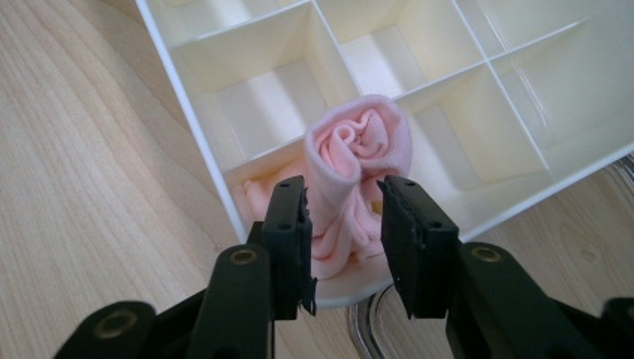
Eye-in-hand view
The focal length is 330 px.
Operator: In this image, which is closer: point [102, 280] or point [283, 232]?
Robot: point [283, 232]
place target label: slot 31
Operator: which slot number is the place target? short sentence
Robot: The place target is slot 31.
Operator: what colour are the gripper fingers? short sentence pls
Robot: The gripper fingers are black.
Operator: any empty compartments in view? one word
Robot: Yes
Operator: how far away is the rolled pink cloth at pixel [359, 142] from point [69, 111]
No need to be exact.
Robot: approximately 16 centimeters
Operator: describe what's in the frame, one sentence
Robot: A black two-finger gripper is over a rolled pink cloth item in an off-white divided tray on a wood-grain surface.
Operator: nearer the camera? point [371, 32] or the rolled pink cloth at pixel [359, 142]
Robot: the rolled pink cloth at pixel [359, 142]
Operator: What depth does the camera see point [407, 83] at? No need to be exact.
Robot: approximately 20 centimeters
